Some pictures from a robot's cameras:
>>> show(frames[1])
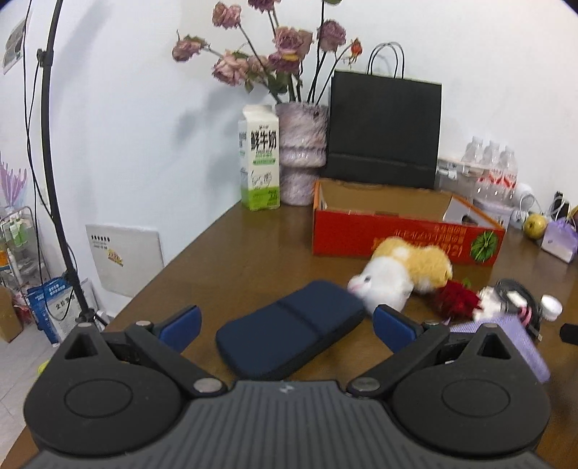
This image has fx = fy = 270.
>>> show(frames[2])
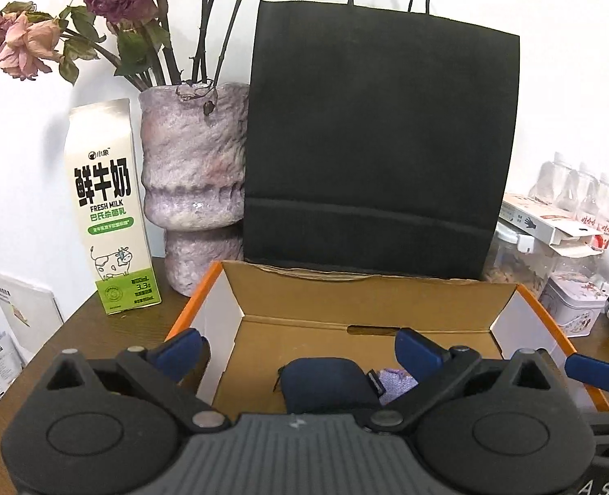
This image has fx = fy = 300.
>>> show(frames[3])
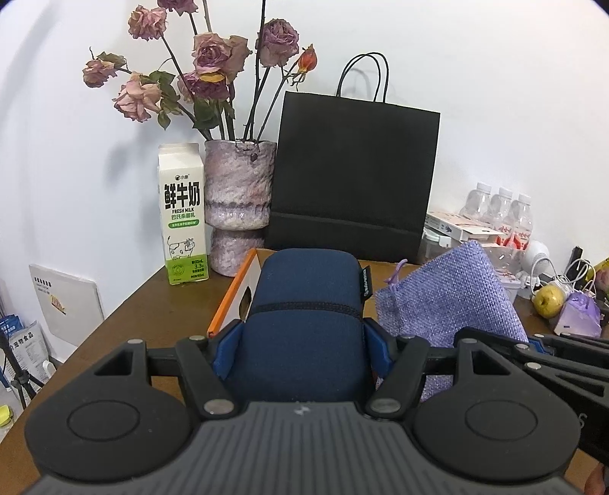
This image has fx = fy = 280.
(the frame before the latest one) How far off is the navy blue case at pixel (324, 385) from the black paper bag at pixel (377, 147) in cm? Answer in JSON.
{"result_cm": 20.2}
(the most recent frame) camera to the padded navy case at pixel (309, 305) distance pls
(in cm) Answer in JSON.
{"result_cm": 13.7}
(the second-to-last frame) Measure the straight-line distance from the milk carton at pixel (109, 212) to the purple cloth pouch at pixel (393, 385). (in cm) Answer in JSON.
{"result_cm": 31.2}
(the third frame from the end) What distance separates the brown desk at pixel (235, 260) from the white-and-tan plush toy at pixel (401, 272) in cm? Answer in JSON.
{"result_cm": 22.6}
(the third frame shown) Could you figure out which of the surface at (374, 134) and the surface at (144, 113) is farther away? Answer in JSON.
{"result": "surface at (374, 134)"}
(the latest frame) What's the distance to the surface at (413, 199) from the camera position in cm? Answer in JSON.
{"result_cm": 42.2}
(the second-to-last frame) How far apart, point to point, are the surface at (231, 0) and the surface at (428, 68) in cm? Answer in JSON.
{"result_cm": 26.7}
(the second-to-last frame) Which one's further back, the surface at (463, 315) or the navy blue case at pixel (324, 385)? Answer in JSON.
{"result": "surface at (463, 315)"}
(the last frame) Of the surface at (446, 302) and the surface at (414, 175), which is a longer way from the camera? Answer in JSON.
{"result": "surface at (414, 175)"}
